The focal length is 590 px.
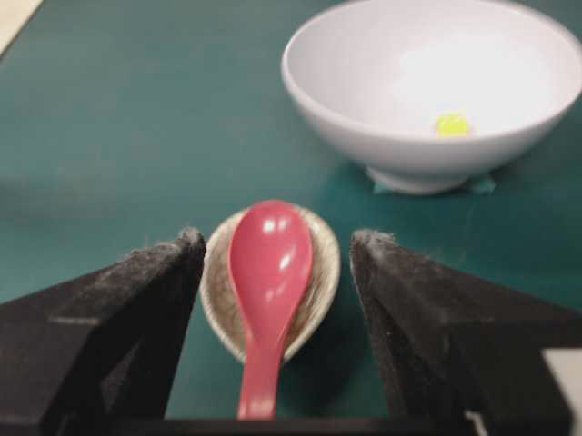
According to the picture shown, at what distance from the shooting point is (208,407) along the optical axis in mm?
245

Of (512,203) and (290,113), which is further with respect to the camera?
(290,113)

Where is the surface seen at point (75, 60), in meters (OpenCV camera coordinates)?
(-0.175, -0.138, 0.489)

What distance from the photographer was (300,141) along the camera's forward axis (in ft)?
1.238

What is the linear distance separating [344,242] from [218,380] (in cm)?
9.8

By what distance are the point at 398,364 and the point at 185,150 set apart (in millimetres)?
281

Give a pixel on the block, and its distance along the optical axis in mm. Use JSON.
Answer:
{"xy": [452, 124], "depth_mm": 337}

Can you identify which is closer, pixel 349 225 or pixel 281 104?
pixel 349 225

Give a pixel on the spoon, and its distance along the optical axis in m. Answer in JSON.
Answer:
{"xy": [270, 263], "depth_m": 0.266}

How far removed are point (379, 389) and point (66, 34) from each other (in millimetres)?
442

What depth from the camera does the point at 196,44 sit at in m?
0.490

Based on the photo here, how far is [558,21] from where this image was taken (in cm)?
46.7

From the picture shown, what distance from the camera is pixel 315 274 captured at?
10.46 inches

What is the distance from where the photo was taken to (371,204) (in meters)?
0.327

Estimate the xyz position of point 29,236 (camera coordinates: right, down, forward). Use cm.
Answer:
(-14.6, 0.6, 33.4)

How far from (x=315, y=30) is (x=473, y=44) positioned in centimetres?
10.2

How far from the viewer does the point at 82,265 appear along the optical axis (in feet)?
1.028

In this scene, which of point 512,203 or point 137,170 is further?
point 137,170

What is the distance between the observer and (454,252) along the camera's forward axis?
0.296 meters
